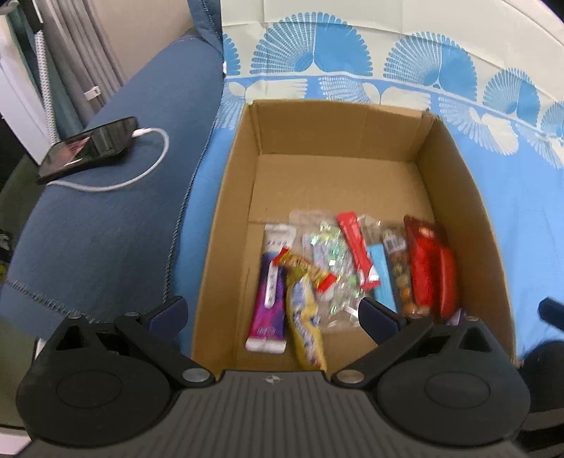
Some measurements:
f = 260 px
[INFO] the spot at (220, 55) depth from viewpoint (cm): 47.7
[INFO] estimated 3D distance, the spot at (225, 395) to the spot at (299, 226) (cm): 28.4
[INFO] the spot at (284, 184) distance from lens (cm): 37.1
[INFO] the spot at (225, 395) depth estimate (cm): 5.1
[INFO] distant one of the spot at (375, 220), the spot at (237, 26): spot at (237, 26)
[INFO] sensor-to-spot at (434, 104) distance (cm): 47.0
[INFO] the spot at (299, 226) z-depth (cm): 32.8
[INFO] Euclidean distance the spot at (375, 220) to the spot at (220, 55) (cm): 48.4
